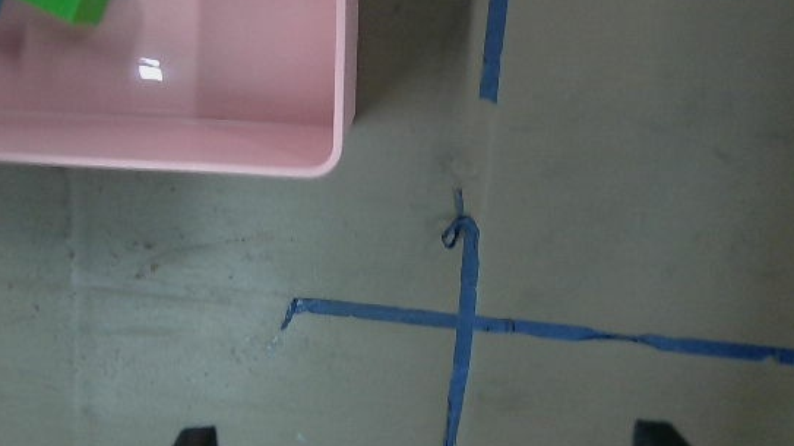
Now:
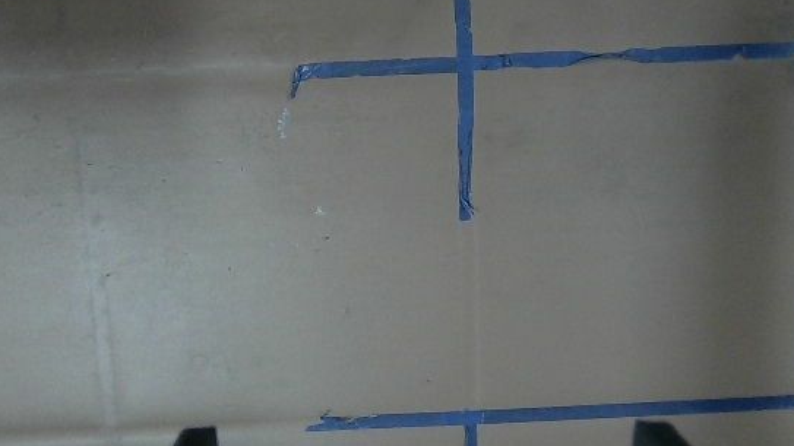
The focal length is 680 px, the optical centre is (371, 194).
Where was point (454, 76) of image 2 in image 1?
[452, 332]
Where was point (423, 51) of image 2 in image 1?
[423, 304]
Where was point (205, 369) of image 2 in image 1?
out of view
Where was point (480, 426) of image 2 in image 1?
out of view
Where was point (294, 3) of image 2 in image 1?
[296, 239]
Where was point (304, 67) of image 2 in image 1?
[299, 301]
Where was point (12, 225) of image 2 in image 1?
[9, 400]
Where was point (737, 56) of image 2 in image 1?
[768, 359]
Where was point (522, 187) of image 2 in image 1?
out of view
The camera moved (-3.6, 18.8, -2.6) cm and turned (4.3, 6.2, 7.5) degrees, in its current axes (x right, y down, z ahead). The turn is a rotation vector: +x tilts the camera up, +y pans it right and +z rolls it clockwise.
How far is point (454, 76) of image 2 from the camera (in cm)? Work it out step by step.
In image 1: (452, 332)
Lens distortion: small
Corrected for the turn = (452, 332) rotated by (-4.3, -6.2, -7.5) degrees = (400, 377)
Parallax in y = 377 - 76 = 301 px
Pixels from centre = 377 - 194 = 183 px
Depth = (focal length × move down - pixels from centre × move ahead) / parallax = (680 × 18.8 - 183 × (-2.6)) / 301 = (12784 - (-475.8)) / 301 = 13259.8 / 301 = 44.1 cm
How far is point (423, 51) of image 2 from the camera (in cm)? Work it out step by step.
In image 1: (423, 304)
Lens distortion: small
Corrected for the turn = (423, 304) rotated by (-4.3, -6.2, -7.5) degrees = (367, 353)
Parallax in y = 353 - 51 = 302 px
Pixels from centre = 353 - 194 = 159 px
Depth = (focal length × move down - pixels from centre × move ahead) / parallax = (680 × 18.8 - 159 × (-2.6)) / 302 = (12784 - (-413.4)) / 302 = 13197.4 / 302 = 43.7 cm
